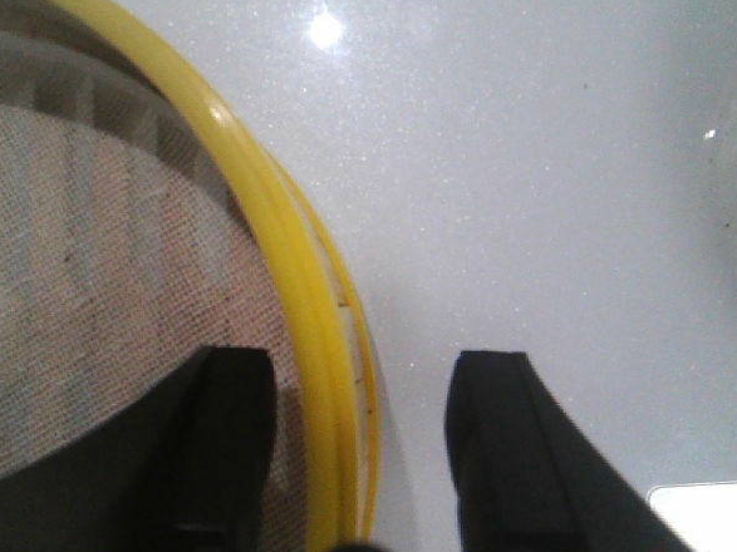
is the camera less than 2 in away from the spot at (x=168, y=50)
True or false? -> False
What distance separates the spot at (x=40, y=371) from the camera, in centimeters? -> Around 14.4 cm
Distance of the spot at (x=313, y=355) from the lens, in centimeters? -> Around 10.2 cm
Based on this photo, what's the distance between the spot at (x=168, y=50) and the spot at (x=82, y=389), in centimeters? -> Around 8.1 cm
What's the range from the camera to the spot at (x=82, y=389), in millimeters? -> Around 143 mm
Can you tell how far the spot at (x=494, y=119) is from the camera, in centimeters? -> Around 16.9 cm
